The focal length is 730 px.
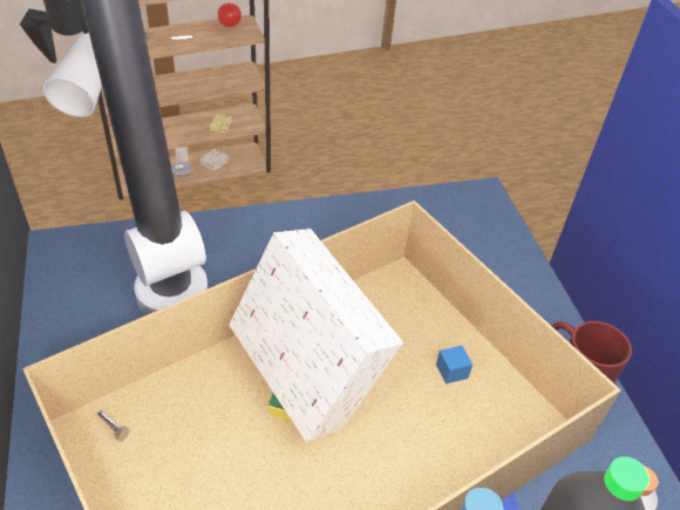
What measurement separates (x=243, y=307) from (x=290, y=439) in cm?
18.3

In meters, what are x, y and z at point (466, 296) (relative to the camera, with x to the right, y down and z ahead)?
(0.186, 0.061, 1.085)

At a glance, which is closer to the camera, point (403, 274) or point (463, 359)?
point (463, 359)

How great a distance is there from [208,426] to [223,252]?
0.325 m

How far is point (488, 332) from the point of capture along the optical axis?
42.19 inches

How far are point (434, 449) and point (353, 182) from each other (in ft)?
6.274

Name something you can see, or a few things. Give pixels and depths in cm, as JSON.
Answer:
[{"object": "cube", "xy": [454, 364], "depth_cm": 100.4}, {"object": "bolt", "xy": [120, 430], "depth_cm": 91.5}]

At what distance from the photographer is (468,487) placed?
0.788m

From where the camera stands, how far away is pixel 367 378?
33.68 inches

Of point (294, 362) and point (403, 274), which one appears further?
point (403, 274)

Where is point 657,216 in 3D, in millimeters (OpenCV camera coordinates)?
(519, -63, 1223)

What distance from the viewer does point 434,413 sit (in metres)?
0.987

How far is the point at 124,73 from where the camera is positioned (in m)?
0.839

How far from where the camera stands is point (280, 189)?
2732 mm

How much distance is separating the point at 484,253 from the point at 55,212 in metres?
1.863

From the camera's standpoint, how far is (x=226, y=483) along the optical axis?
0.895 m

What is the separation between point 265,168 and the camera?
2804 mm
